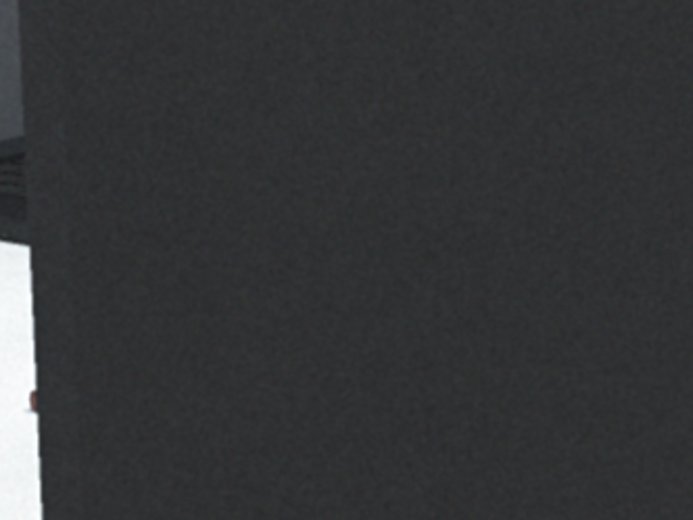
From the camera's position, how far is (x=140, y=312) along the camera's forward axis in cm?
40.8

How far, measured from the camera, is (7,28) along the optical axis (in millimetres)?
1358

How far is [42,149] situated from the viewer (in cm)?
40.8

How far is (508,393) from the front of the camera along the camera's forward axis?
0.440 meters

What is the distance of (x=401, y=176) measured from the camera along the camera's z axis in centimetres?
42.3
